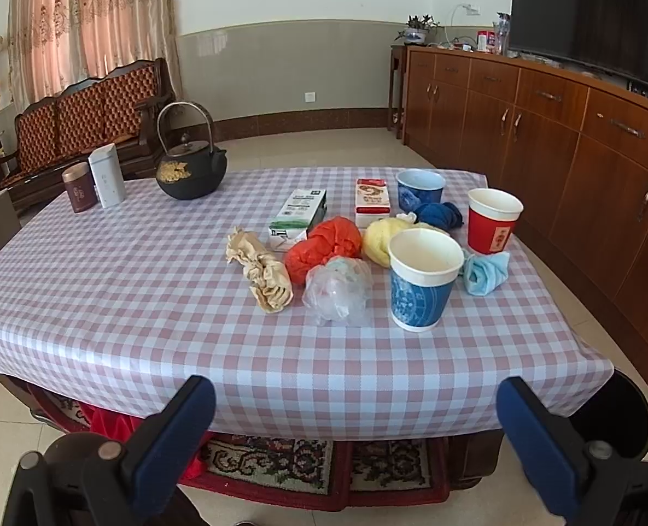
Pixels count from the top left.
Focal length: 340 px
what depth is point <284, 473> at
(in mm) Just the number.
Answer: 513
camera to point <428, 387> distance pls
(in mm) Just the number.
Answer: 283
Work out which of point <421, 34> and point <584, 265> is closer to the camera.
Answer: point <584, 265>
Tell me the distance between point <421, 34> and point <584, 265>. (in mm) Just the number.
Answer: 2159
